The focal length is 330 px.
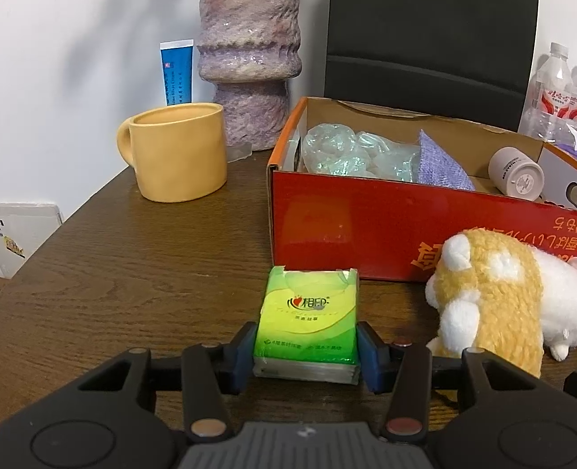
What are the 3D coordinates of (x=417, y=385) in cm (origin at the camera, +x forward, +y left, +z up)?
(7.4, -3.3, -3.8)

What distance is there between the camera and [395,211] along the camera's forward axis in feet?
0.58

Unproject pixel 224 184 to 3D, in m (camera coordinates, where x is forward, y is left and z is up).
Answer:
(0.335, 0.065, 0.052)

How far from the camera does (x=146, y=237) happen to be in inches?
9.98

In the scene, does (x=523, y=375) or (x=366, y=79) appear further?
(x=366, y=79)

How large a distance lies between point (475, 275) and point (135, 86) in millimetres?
573

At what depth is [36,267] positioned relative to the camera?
216mm

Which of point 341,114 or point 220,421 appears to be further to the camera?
point 341,114

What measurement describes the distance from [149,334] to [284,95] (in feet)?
1.14

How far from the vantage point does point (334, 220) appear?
0.18 meters

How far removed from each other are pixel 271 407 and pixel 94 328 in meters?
0.12

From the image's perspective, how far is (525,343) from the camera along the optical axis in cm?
10.7

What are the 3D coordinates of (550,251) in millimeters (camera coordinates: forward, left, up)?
(177, -179, -10)

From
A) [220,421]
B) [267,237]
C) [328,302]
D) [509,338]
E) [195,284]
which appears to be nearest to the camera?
[220,421]

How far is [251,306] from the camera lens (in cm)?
19.3

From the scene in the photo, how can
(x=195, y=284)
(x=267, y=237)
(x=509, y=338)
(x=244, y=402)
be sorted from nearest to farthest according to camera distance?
(x=509, y=338) < (x=244, y=402) < (x=195, y=284) < (x=267, y=237)

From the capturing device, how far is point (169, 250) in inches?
9.40

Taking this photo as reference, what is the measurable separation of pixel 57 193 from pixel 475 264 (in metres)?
0.80

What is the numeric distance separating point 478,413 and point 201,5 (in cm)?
44.7

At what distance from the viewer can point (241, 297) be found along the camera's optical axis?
0.651ft

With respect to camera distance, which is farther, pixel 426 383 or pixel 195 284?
pixel 195 284

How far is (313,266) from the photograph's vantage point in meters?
0.21

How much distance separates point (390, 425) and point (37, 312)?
0.23 metres
